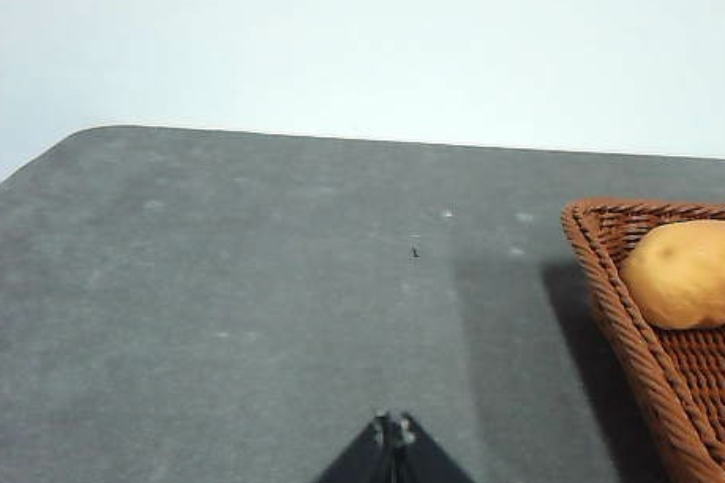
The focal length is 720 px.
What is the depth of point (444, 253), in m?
0.53
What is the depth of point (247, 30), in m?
0.70
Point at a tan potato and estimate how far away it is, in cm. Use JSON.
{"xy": [692, 275], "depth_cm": 39.8}
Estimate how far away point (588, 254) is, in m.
0.40
